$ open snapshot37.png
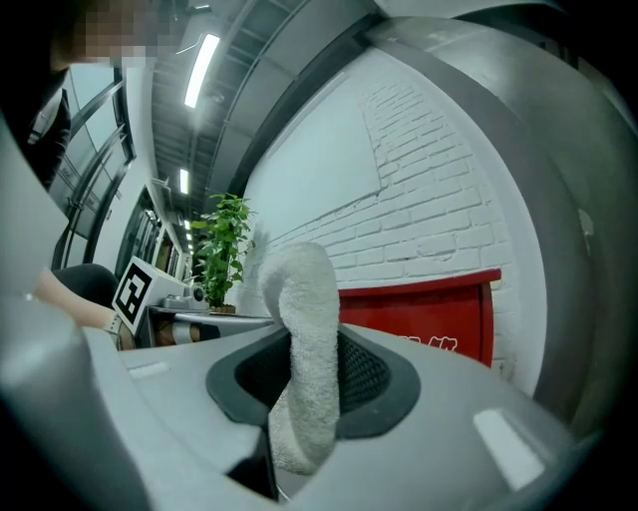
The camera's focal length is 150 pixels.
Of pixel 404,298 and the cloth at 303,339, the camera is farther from pixel 404,298.
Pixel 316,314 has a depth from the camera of 0.082 meters.
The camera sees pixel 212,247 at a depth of 1.089 meters.
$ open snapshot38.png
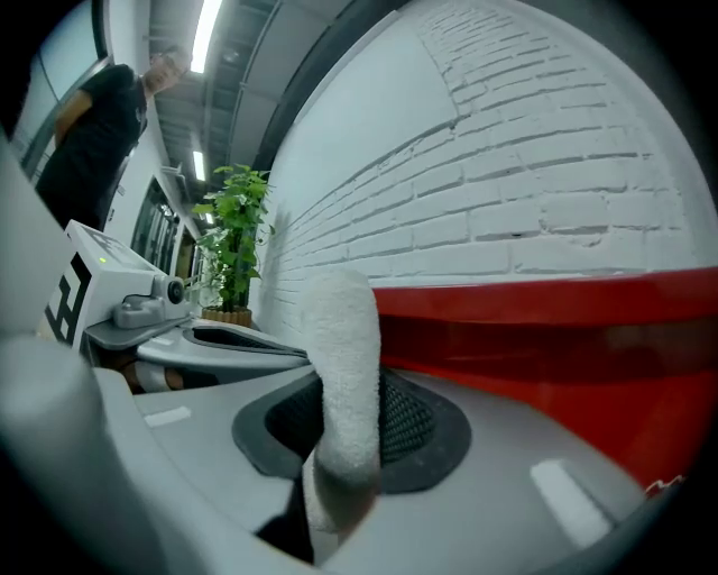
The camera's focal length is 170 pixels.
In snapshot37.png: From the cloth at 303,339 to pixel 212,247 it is 1.326 meters.
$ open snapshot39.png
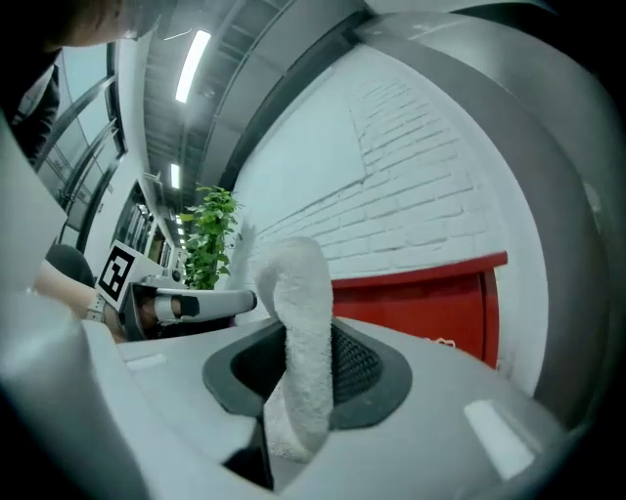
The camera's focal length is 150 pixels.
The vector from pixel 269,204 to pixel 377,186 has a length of 0.952 meters.
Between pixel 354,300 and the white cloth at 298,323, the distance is 0.190 meters.
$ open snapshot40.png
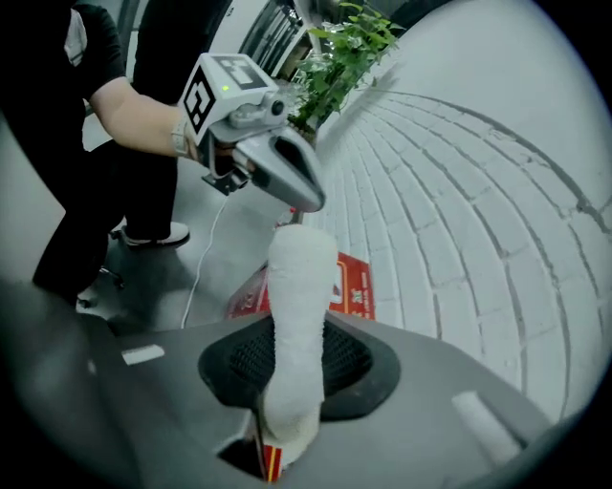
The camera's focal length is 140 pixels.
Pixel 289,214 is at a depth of 0.829 meters.
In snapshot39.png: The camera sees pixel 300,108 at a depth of 1.390 meters.
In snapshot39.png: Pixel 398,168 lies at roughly 0.457 meters from the camera.
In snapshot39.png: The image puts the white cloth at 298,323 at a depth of 0.078 meters.
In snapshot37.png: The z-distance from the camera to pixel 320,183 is 0.902 meters.
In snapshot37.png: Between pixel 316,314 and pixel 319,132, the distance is 1.453 meters.
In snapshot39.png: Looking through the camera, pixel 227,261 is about 1.287 meters away.
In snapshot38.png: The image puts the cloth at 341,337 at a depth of 0.084 meters.
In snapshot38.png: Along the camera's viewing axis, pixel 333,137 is 0.756 meters out.
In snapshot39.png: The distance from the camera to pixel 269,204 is 1.227 meters.
